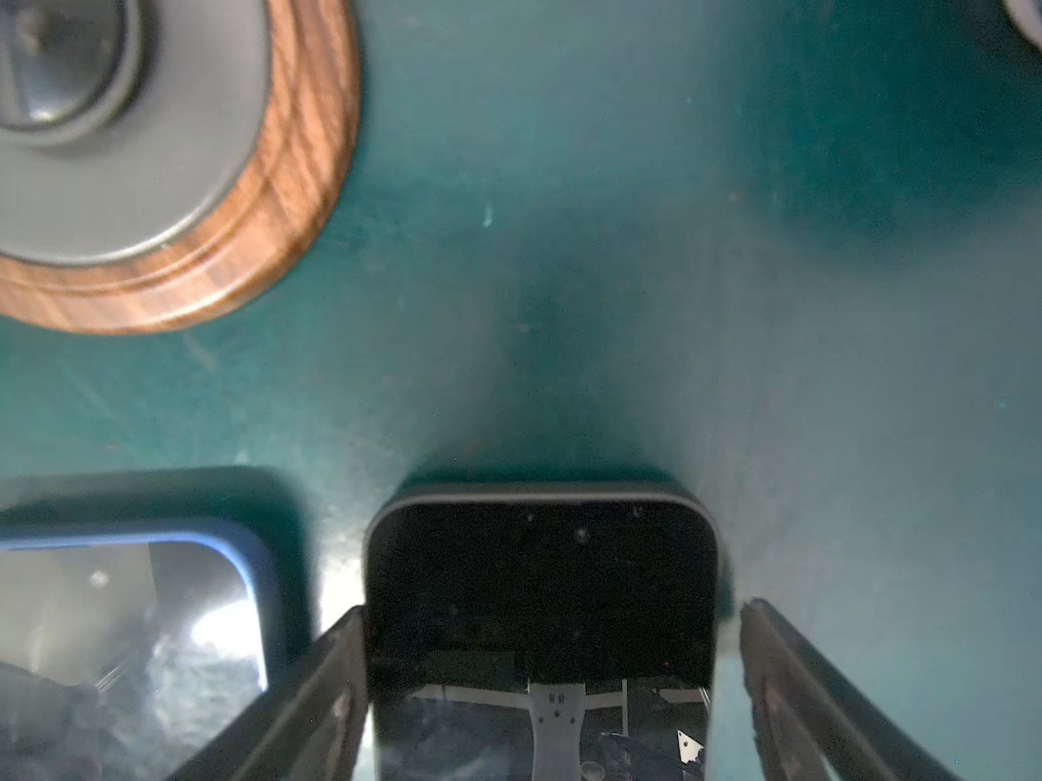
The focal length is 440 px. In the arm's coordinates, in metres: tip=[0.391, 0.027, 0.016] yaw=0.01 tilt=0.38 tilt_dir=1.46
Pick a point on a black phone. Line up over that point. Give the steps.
Black phone: pixel (541, 575)
Going straight down, the gripper lands at: (548, 629)
Gap right in the picture ≈ -0.001 m
Gap up in the picture ≈ 0.014 m
Picture right, in the arm's axes = (cos(yaw), sin(yaw)) = (cos(0.01), sin(0.01)) = (1.000, 0.010)
Picture up, in the arm's axes = (-sin(yaw), cos(yaw)) = (-0.010, 1.000)
Move = gap right * picture right + gap up * picture up = -0.001 * (1.000, 0.010) + 0.014 * (-0.010, 1.000) = (-0.001, 0.014) m
Goal = tip + move = (0.391, 0.027) + (-0.001, 0.014) = (0.390, 0.041) m
Distance to move = sqrt((-0.001)^2 + 0.014^2) = 0.014 m
Lined up before moving (within 0.02 m)? 0.014 < 0.02, so yes
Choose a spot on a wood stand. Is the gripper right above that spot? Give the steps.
Wood stand: pixel (236, 223)
Going straight down, the gripper lands at: (548, 629)
Gap right in the picture ≈ -0.057 m
Gap up in the picture ≈ 0.080 m
Picture right, in the arm's axes = (cos(yaw), sin(yaw)) = (cos(0.01), sin(0.01)) = (1.000, 0.010)
Picture up, in the arm's axes = (-sin(yaw), cos(yaw)) = (-0.010, 1.000)
Move = gap right * picture right + gap up * picture up = -0.057 * (1.000, 0.010) + 0.080 * (-0.010, 1.000) = (-0.058, 0.079) m
Goal = tip + move = (0.391, 0.027) + (-0.058, 0.079) = (0.333, 0.106) m
Distance to move = sqrt((-0.058)^2 + 0.079^2) = 0.098 m
Lined up (within 0.02 m)? 0.098 >= 0.02, so no
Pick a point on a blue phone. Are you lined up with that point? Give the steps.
Blue phone: pixel (88, 622)
Going straight down, the gripper lands at: (548, 629)
Gap right in the picture ≈ -0.089 m
Gap up in the picture ≈ 0.008 m
Picture right, in the arm's axes = (cos(yaw), sin(yaw)) = (cos(0.01), sin(0.01)) = (1.000, 0.010)
Picture up, in the arm's axes = (-sin(yaw), cos(yaw)) = (-0.010, 1.000)
Move = gap right * picture right + gap up * picture up = -0.089 * (1.000, 0.010) + 0.008 * (-0.010, 1.000) = (-0.089, 0.007) m
Goal = tip + move = (0.391, 0.027) + (-0.089, 0.007) = (0.302, 0.034) m
Distance to move = sqrt((-0.089)^2 + 0.007^2) = 0.089 m
Lined up (within 0.02 m)? 0.089 >= 0.02, so no
